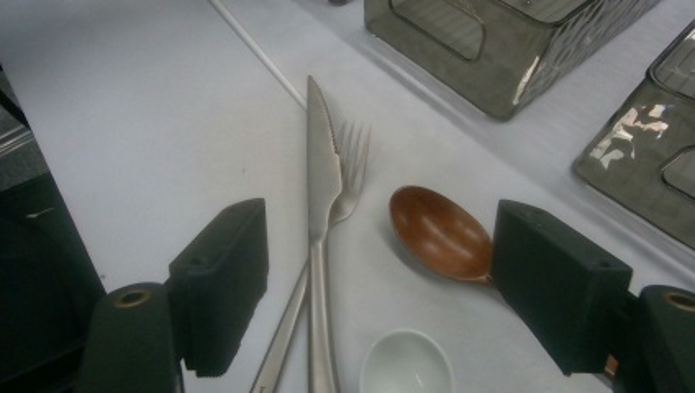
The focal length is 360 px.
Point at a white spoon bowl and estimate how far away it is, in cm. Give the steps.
Pixel: (408, 364)
Endpoints: (364, 361), (446, 361)
Size in the image = 446 - 364 = 82 px
Real size ≈ 3.7 cm
Depth = focal length · real size / size in the image = 360 · 3.7 / 82 = 16.2 cm
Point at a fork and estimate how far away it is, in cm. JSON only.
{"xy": [353, 154], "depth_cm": 24.0}
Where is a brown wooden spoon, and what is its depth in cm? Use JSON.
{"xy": [438, 234], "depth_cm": 19.0}
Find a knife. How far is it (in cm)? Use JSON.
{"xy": [322, 164], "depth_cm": 21.7}
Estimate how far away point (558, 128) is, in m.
0.25
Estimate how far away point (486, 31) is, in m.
0.21
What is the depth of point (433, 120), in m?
0.25
